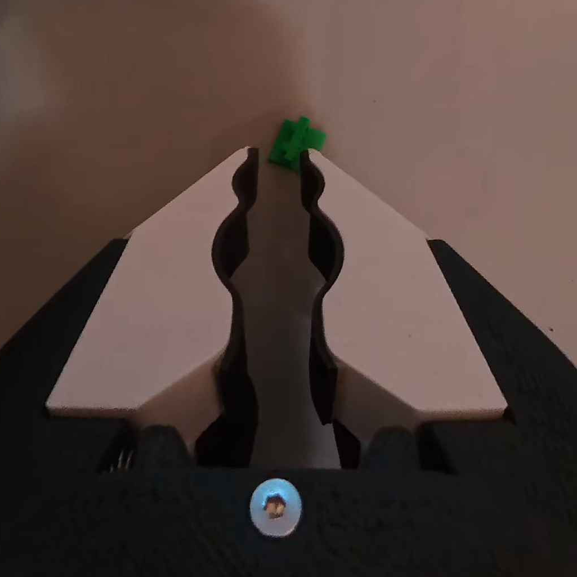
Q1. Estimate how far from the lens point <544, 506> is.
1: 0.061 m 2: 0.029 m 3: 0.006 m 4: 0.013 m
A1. 1

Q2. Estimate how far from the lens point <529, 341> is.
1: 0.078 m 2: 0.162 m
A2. 1

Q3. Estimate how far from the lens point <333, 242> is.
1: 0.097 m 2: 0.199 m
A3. 1

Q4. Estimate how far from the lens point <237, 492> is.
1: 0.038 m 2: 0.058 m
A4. 2

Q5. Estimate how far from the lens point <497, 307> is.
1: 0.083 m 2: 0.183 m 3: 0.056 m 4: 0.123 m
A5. 1

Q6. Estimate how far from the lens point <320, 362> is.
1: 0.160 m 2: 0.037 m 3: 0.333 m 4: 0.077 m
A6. 4

